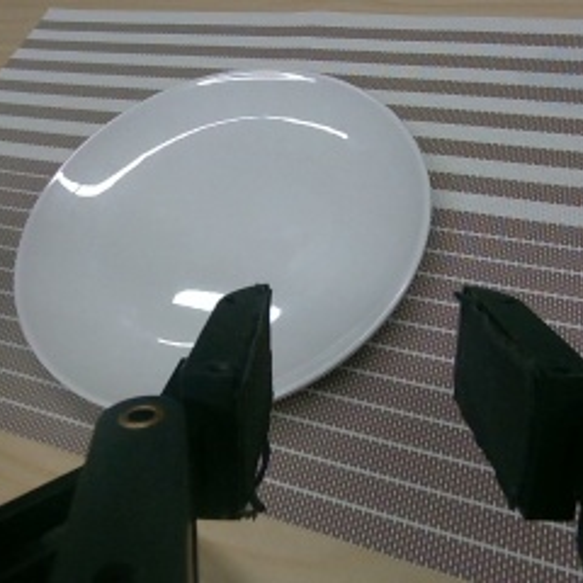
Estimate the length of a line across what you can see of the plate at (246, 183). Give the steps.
True span ≈ 19.9 cm
Edge pixels: (20, 244), (428, 227)
Span in pixels = sqrt((428 - 20)^2 + (244 - 227)^2) = 408 px
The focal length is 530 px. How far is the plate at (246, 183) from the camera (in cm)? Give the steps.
Distance from the camera = focal length * true span / span in pixels = 530 * 19.9 / 408 = 25.9 cm
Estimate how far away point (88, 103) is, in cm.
34.2
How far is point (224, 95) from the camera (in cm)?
30.1
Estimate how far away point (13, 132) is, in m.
0.340
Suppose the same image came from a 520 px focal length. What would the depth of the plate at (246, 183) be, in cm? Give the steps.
Distance from the camera = focal length * true span / span in pixels = 520 * 19.9 / 408 = 25.4 cm
